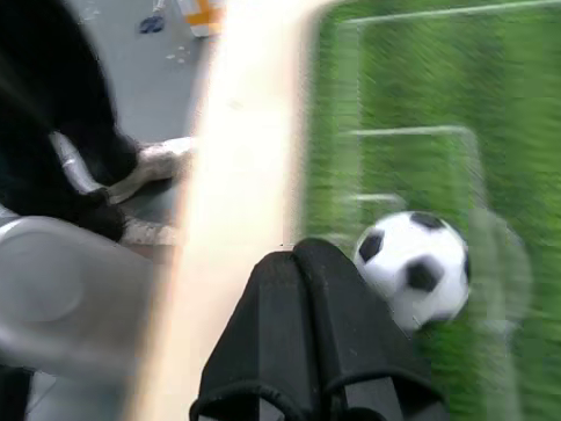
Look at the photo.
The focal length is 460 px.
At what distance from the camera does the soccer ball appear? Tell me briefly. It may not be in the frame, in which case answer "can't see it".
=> Its depth is about 8.5 cm.
